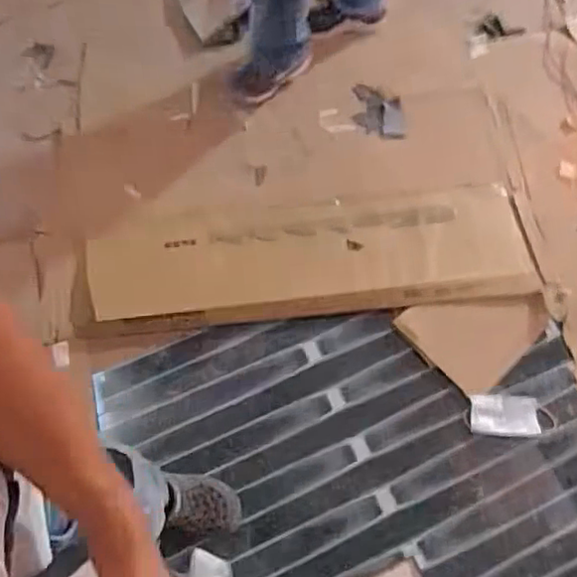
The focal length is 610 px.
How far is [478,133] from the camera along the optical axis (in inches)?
68.83

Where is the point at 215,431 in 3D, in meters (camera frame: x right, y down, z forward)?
(-0.180, 0.350, 1.483)

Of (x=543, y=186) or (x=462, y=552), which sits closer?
(x=462, y=552)

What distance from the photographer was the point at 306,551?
4.514 ft

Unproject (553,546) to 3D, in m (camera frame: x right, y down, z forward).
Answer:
(0.612, 0.596, 1.397)

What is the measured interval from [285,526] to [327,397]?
322 mm

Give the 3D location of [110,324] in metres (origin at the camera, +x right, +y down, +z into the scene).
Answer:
(-0.455, 0.092, 1.557)

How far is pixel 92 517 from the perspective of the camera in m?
0.484

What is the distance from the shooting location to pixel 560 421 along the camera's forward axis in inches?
59.46

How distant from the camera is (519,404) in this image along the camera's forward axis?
1511mm

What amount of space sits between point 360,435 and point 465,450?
0.256m

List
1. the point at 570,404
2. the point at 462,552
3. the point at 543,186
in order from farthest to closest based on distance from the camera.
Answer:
the point at 543,186
the point at 570,404
the point at 462,552

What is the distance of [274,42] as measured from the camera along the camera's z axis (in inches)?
71.45

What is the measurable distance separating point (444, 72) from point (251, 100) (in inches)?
23.32

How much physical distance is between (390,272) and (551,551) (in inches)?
30.34

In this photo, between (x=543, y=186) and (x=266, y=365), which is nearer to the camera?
(x=266, y=365)

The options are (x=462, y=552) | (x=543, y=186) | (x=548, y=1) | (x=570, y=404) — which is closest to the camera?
(x=462, y=552)

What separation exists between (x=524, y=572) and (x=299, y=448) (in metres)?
0.579

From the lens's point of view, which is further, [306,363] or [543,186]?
[543,186]

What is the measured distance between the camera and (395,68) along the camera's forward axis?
187.8 cm

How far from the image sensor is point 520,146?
1.725 metres

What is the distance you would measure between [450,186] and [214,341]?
2.528ft

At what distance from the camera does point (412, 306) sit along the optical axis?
1582 millimetres
